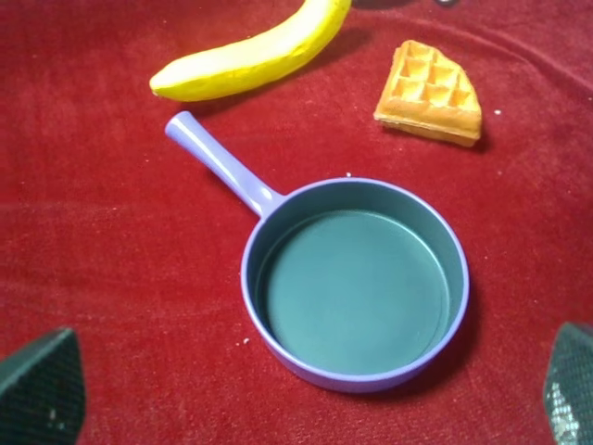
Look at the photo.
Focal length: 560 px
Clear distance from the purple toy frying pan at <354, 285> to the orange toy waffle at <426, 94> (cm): 7.2 centimeters
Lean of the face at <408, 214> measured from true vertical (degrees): 5 degrees
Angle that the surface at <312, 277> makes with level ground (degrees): 1 degree
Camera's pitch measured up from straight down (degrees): 32 degrees
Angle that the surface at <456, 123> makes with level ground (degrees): 69 degrees
